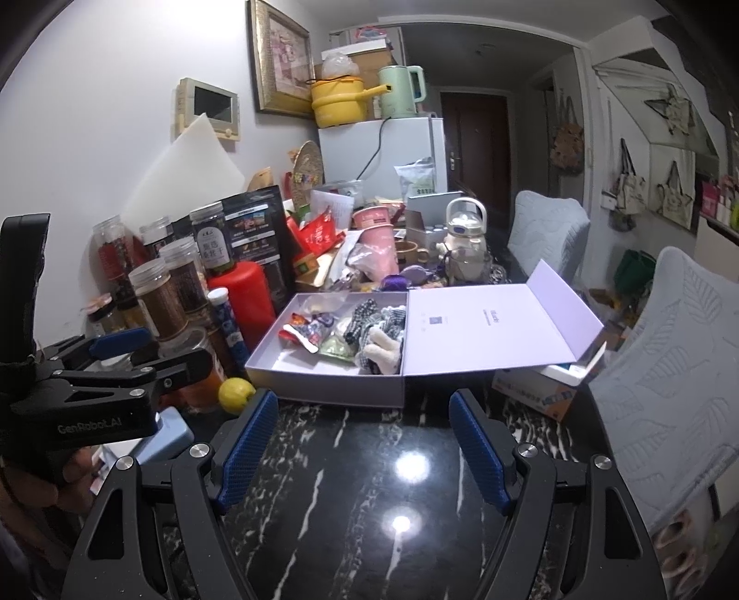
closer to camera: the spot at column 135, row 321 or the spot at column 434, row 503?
The spot at column 434, row 503
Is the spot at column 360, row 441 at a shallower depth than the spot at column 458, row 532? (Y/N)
N
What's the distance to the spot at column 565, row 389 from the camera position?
Approx. 27.1 centimeters
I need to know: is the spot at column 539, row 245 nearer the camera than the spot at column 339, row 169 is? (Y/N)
Y
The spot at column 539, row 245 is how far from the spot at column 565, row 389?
Approx. 57.6 centimeters
